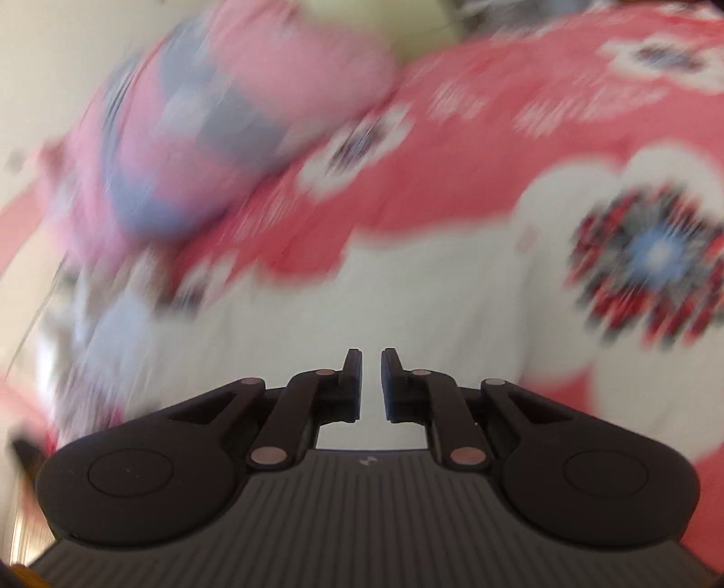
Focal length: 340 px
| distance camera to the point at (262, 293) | 37.1 centimetres |
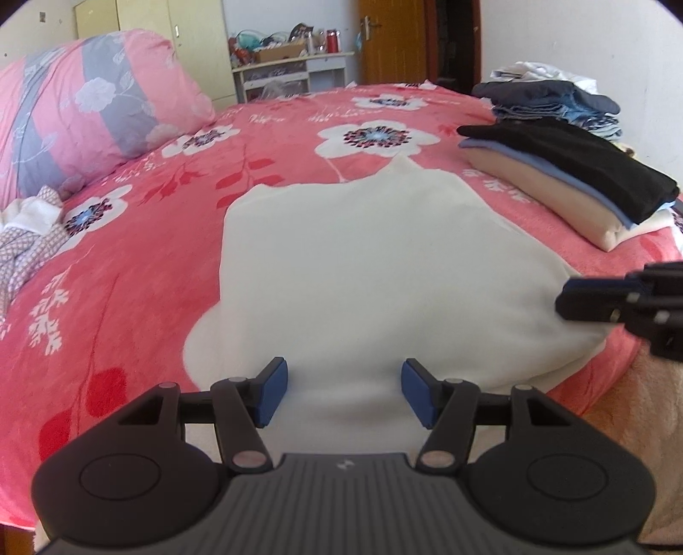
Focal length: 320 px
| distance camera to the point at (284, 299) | 18.8 centimetres |
